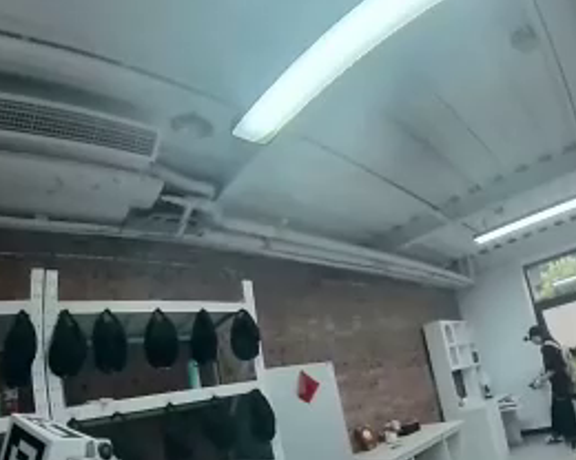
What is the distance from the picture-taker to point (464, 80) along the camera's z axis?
1.860 metres

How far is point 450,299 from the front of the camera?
177.25 inches

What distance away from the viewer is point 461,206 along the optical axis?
2982 millimetres

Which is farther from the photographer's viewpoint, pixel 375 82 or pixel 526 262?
pixel 526 262

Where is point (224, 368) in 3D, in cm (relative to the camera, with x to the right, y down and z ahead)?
(-45.6, 85.9, 221.1)

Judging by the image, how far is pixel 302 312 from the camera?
292.6 cm

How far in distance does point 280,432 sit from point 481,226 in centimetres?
330.5

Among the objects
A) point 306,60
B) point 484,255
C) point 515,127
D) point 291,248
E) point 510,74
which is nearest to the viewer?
point 306,60

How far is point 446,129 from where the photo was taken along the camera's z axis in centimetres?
224.7

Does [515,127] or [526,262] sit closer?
[515,127]

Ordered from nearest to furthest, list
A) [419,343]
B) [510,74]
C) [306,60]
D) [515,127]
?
[306,60]
[510,74]
[515,127]
[419,343]

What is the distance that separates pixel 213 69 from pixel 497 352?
14.577ft

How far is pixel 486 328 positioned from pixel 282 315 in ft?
10.164

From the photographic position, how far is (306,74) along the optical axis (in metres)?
1.414

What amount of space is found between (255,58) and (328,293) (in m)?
2.086

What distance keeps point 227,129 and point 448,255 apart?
135.65 inches

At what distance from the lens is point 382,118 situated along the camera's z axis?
2.192 m

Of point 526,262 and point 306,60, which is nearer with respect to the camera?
point 306,60

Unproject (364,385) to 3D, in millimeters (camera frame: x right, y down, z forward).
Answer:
(630, 1431, 2884)

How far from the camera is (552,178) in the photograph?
2311 millimetres

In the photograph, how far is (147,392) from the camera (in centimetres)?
193.4

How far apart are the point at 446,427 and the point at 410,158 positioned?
7.861 feet

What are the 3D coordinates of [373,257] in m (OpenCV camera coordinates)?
(0.781, 0.242, 3.185)
